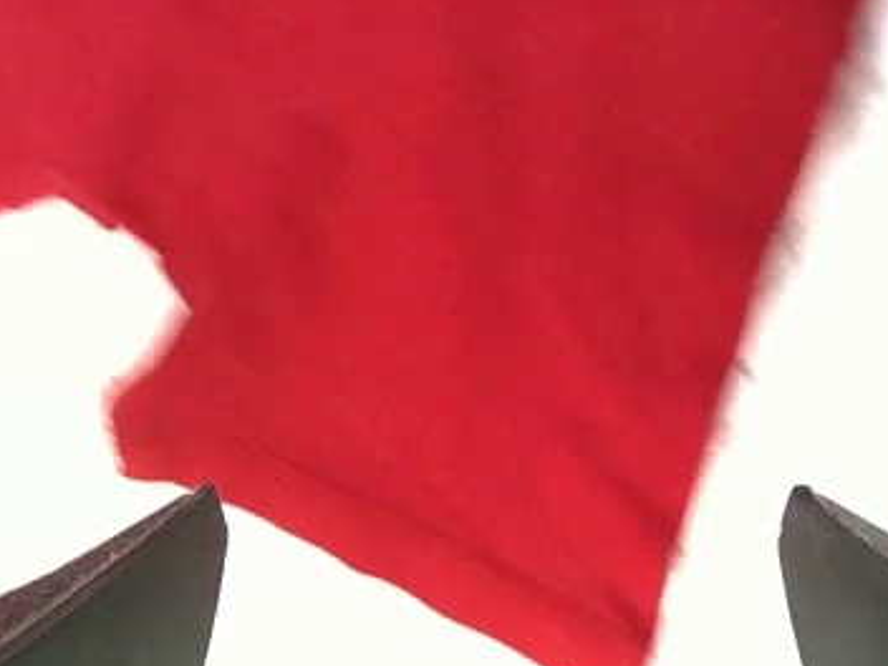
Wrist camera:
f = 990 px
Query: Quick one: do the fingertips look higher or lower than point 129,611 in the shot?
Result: higher
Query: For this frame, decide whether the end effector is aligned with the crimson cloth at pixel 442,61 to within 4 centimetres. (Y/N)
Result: Y
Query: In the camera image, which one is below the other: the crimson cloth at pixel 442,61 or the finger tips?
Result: the finger tips
